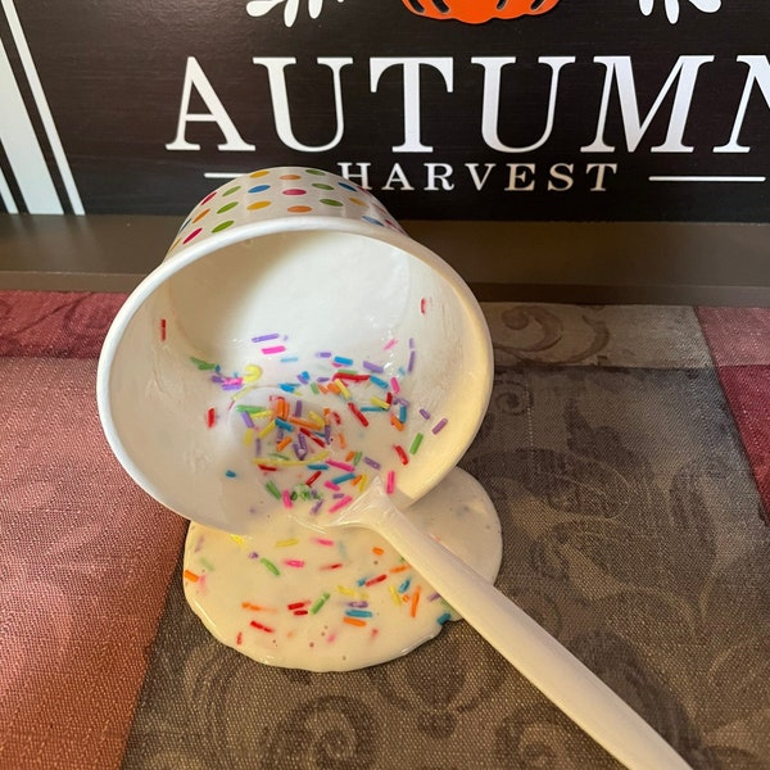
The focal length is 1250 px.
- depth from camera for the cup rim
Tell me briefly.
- From the viewpoint of this photo, the cup rim is 0.281 metres away.
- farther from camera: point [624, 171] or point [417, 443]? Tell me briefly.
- Of point [624, 171] and point [417, 443], the one sitting further away is point [624, 171].
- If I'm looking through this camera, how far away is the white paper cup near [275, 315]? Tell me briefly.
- The white paper cup near [275, 315] has a depth from the camera of 0.351 metres.
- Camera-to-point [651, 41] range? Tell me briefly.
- The distance between the lens and point [651, 41] is 0.372 metres.
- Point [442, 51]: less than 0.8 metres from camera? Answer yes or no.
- yes
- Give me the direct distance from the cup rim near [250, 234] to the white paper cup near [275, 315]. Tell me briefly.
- Straight-line distance, the cup rim near [250, 234] to the white paper cup near [275, 315]: 0.072 metres.
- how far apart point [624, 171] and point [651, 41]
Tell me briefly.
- Measured point to point, point [624, 171] and point [651, 41] are 0.045 metres apart.
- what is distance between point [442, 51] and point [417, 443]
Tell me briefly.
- Point [442, 51] and point [417, 443] sit about 0.124 metres from each other.
